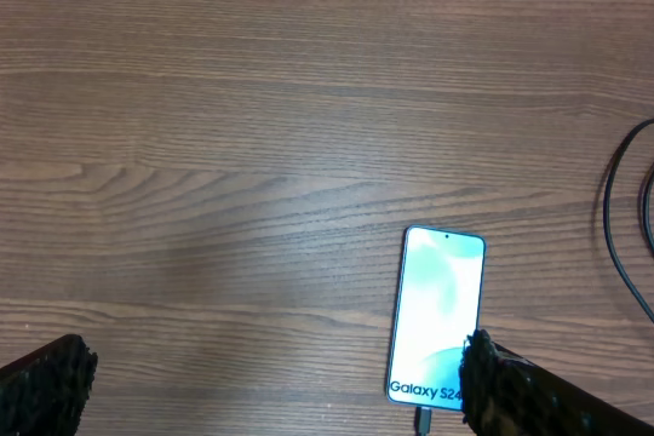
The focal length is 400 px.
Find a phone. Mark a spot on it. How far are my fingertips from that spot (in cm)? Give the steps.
Where the fingertips would meet: at (278, 358), depth ≈ 9.5 cm
Phone: at (443, 258), depth ≈ 35.9 cm
Forward = object depth - fingertip depth = 35.9 - 9.5 = 26.4 cm
Right of the fingertips ≈ 14.9 cm
Down from the fingertips ≈ 0.3 cm
Distance = sqrt(forward^2 + right^2 + down^2) = sqrt(26.4^2 + 14.9^2 + 0.3^2) = 30.3 cm
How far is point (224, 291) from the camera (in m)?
0.353
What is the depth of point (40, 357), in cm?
8.0
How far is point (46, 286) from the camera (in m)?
0.345
